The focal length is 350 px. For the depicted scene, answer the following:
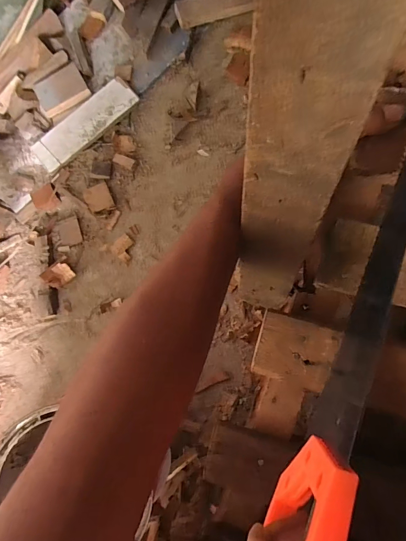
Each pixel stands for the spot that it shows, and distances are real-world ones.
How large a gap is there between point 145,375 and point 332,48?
0.544 ft

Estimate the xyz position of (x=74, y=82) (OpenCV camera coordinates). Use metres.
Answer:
(-0.208, -0.304, 0.579)

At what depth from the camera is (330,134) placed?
153 millimetres

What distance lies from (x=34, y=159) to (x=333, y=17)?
554 millimetres

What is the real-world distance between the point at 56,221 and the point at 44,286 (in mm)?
111

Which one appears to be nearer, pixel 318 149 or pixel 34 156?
pixel 318 149

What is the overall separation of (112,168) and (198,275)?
394 mm

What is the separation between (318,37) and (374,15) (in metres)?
0.017

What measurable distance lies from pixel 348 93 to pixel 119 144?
1.592 feet

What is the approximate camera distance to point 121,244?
1.716 feet

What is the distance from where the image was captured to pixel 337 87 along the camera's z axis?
0.133 metres

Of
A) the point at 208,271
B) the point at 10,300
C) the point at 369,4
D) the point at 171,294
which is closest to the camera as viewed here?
the point at 369,4

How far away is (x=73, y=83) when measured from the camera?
57.7cm

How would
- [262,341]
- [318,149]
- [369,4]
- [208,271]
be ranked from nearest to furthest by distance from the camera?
[369,4] → [318,149] → [208,271] → [262,341]

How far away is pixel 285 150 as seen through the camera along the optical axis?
171 millimetres

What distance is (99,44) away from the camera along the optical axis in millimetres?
598

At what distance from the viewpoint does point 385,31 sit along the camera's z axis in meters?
0.113

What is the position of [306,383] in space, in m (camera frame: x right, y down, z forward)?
(0.090, 0.098, 0.300)

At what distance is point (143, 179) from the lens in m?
0.547

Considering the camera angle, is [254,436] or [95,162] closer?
[254,436]

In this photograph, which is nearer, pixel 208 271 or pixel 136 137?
pixel 208 271

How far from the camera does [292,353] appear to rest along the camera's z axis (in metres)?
0.301

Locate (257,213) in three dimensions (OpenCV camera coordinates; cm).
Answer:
(3.5, -3.6, 22.4)
